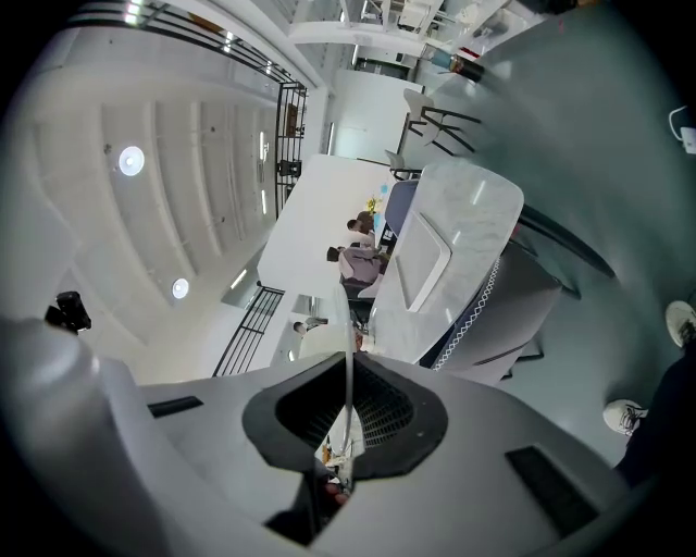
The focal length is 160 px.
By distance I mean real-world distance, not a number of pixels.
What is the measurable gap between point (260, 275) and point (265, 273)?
0.912ft

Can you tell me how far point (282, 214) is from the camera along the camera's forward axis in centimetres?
355.4

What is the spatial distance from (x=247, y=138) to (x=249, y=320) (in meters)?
6.37

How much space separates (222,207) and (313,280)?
446.8 cm

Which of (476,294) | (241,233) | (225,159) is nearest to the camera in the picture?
(476,294)

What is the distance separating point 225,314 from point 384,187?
17.540 ft

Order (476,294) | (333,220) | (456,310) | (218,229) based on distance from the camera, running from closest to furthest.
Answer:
(476,294) < (456,310) < (333,220) < (218,229)

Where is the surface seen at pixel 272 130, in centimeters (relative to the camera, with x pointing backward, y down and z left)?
(-453.9, -528.9, 288.0)

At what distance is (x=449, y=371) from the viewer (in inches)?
9.61

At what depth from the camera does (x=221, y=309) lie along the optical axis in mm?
4277

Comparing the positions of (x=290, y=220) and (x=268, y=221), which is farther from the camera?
(x=268, y=221)

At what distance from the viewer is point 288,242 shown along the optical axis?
13.017ft

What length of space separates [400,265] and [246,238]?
7.75m

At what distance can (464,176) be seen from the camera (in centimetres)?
36.5

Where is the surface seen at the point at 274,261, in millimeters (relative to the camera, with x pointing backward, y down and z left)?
(-4450, -356, 2185)

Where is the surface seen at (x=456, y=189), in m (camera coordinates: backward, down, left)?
(-0.408, -0.250, -0.312)

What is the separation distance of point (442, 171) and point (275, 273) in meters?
5.00

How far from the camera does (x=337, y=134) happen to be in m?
3.86

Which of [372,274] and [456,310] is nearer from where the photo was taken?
[456,310]

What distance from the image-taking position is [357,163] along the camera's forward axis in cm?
272.7

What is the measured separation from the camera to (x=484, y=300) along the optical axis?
196 mm

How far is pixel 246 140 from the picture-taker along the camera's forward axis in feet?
14.44

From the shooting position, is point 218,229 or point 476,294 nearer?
point 476,294
